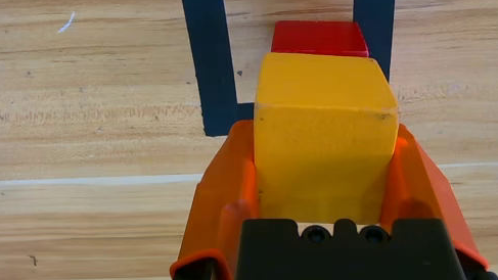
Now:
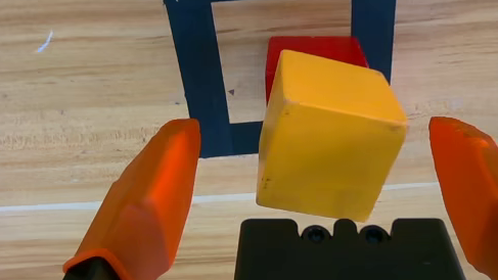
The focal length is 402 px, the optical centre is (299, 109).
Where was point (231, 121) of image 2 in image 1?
[239, 101]
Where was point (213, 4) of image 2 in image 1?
out of view
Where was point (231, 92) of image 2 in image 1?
[239, 73]
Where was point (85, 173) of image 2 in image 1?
[100, 149]
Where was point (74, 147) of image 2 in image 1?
[90, 124]
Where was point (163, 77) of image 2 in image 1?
[175, 57]
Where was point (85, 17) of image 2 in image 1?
[105, 0]
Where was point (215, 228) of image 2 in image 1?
hidden
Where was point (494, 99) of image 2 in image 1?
[490, 84]
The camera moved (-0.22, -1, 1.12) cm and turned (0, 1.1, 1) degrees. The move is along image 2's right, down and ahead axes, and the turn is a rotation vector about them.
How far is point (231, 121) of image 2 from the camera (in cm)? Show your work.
Same point in image 1: (239, 101)
Lens distortion: small
With the camera's turn undone = (239, 101) rotated by (0, -1.1, -1) degrees = (231, 102)
Shift in y = 102 − 121 = -19 px
Pixels from centre = 102 − 109 = -7 px
Depth = (focal length × move down − pixels from centre × move ahead) / shift = (402 × (-1) − (-7) × 1.12) / (-19) = (-402 − (-7.84)) / (-19) = -394.16 / (-19) = 20.7 cm
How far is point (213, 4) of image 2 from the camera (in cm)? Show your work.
Same point in image 1: out of view, so can't triangulate
Depth ≈ 17.6 cm
